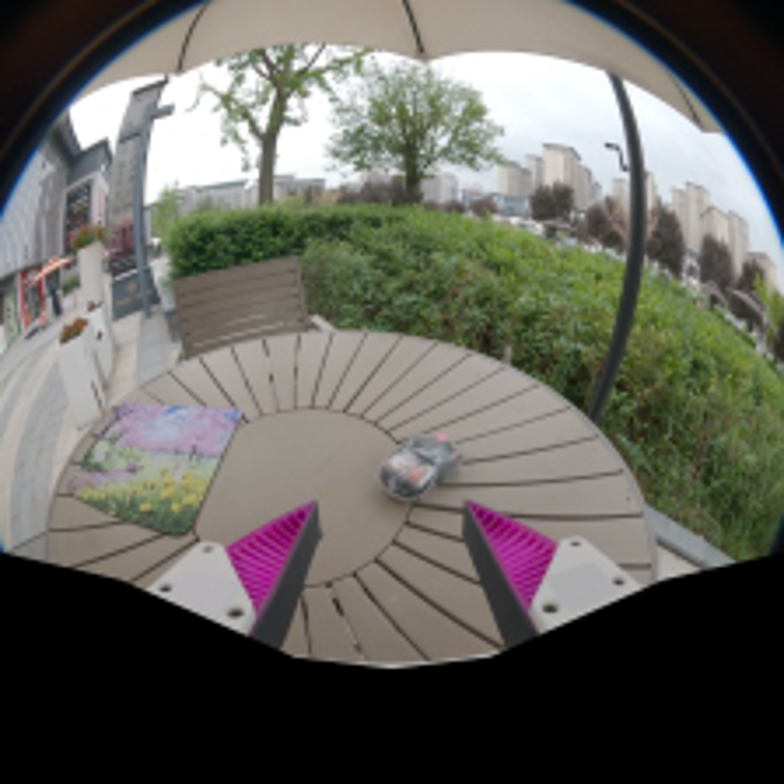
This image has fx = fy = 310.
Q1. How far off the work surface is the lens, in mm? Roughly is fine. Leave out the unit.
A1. 251

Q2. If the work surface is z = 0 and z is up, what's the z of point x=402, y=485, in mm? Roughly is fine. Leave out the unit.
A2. 18

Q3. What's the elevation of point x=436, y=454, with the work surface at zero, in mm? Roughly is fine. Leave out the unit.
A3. 26

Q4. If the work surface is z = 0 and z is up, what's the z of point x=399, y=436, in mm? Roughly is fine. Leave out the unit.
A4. 0

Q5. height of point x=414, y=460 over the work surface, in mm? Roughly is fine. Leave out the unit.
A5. 28

